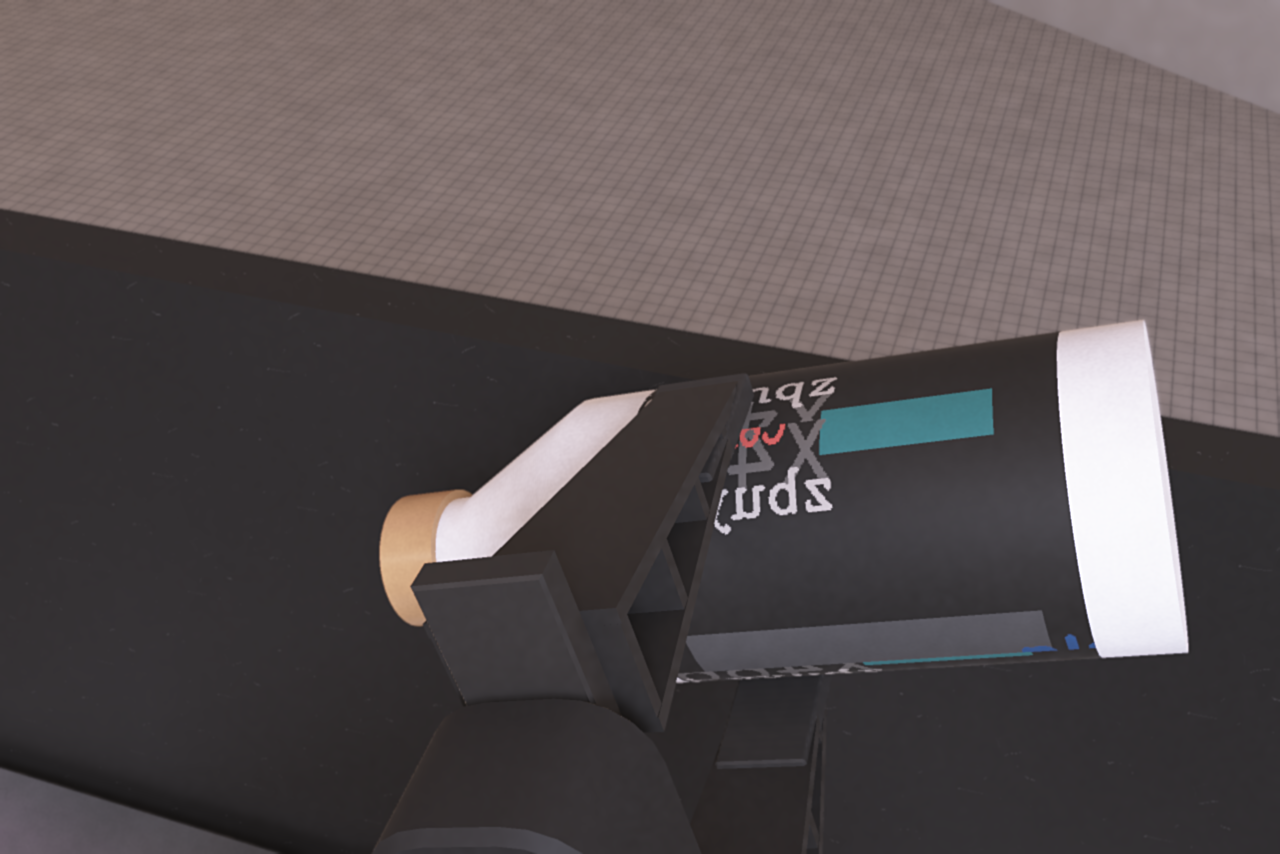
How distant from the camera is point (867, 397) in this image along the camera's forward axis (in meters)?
0.258

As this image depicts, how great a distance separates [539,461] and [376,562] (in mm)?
158

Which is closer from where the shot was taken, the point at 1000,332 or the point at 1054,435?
the point at 1054,435

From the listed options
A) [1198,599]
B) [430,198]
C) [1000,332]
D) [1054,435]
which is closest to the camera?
[1054,435]

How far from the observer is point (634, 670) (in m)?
0.186

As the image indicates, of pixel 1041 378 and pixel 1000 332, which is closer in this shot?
pixel 1041 378

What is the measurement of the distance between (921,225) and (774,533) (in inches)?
93.28

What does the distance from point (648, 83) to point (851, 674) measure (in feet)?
9.149

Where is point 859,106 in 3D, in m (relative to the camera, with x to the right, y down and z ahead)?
(0.468, -0.683, 2.942)

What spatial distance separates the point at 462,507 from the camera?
1.001ft

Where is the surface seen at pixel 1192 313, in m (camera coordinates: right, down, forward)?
(0.919, -0.189, 2.296)

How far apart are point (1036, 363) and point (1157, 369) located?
2.063 meters

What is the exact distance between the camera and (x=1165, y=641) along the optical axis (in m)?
0.244

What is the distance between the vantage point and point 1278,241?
247.8 centimetres

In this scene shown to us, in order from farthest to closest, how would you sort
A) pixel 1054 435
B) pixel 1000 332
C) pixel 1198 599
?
pixel 1000 332
pixel 1198 599
pixel 1054 435

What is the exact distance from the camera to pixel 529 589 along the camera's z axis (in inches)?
6.89

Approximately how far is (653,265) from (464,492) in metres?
2.144

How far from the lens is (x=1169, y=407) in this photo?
2.094 meters

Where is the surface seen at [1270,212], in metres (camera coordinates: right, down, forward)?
(1.170, -0.398, 2.561)

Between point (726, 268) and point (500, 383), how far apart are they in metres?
2.089

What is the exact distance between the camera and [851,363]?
273 mm

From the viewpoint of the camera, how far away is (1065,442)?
23.7 cm

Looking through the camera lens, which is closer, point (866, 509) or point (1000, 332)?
point (866, 509)
